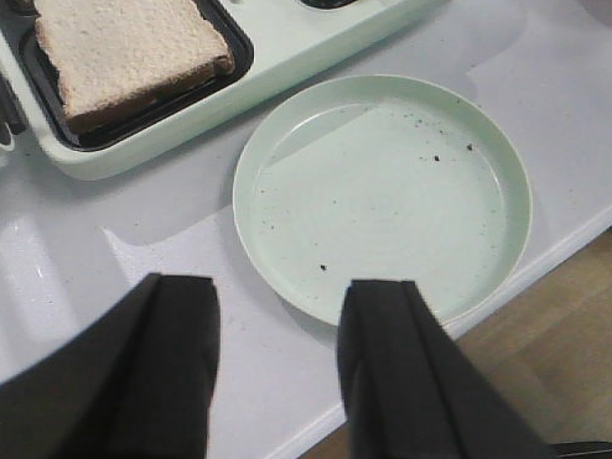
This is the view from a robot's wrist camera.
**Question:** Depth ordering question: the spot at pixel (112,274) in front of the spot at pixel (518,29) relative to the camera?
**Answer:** Yes

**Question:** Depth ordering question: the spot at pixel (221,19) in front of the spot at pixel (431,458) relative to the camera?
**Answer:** No

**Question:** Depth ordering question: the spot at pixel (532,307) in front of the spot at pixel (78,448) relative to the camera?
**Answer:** No

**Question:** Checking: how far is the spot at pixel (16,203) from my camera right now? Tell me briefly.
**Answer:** About 412 mm from the camera.

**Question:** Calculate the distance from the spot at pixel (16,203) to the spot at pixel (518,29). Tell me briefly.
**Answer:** 388 mm or so.

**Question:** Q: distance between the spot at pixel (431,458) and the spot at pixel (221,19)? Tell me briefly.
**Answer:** roughly 377 mm

